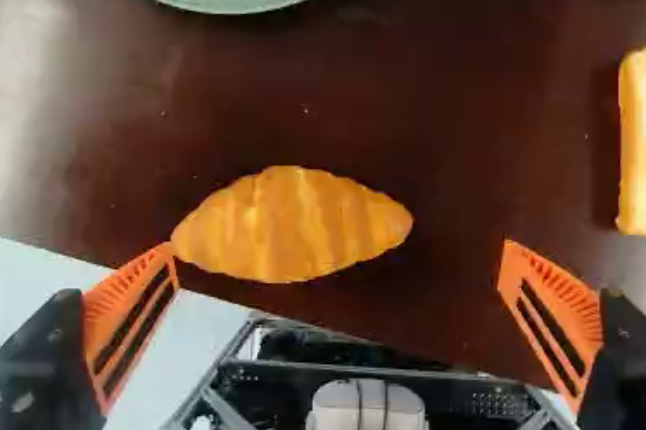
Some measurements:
Question: Check the length of the golden-orange croissant seen at x=284, y=225.
Answer: 0.136 metres

Question: 0.096 metres wide hole, the golden-orange croissant seen at x=284, y=225 pass or not
Yes or no?
Answer: yes

Question: Give me the range from the camera to the golden-orange croissant seen at x=284, y=225.
Answer: 0.225 metres

